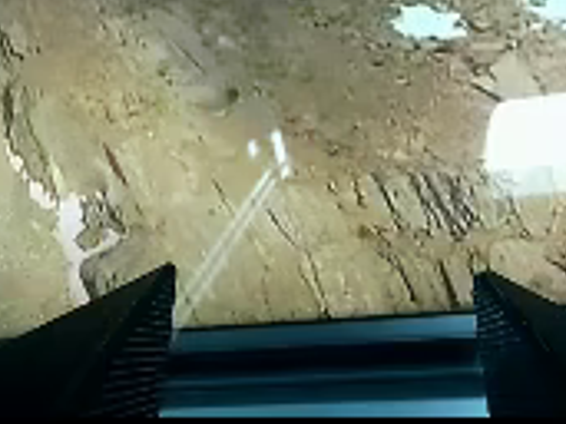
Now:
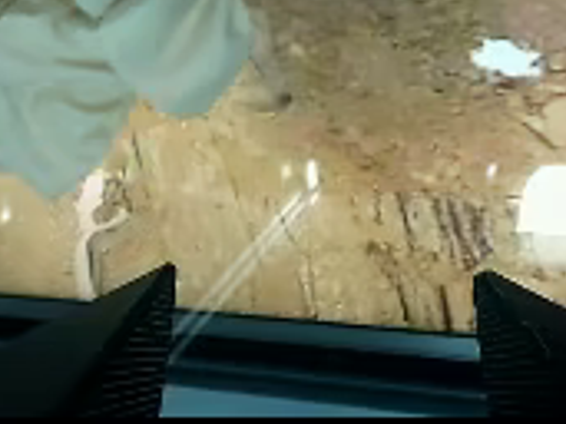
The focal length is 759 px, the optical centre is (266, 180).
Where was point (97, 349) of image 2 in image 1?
on the gripper
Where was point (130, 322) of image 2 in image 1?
on the gripper
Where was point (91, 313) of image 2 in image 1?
on the gripper
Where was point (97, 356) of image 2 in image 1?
on the gripper
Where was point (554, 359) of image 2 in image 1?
on the gripper
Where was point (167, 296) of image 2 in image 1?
on the gripper
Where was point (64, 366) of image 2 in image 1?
on the gripper
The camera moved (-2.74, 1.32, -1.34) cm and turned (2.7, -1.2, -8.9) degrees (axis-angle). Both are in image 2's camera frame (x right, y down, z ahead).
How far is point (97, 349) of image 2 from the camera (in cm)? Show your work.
In image 1: it moves with the camera, so can't triangulate
Estimated depth: about 12.6 cm
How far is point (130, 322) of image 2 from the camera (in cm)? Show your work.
In image 1: it moves with the camera, so can't triangulate
Estimated depth: about 14.0 cm
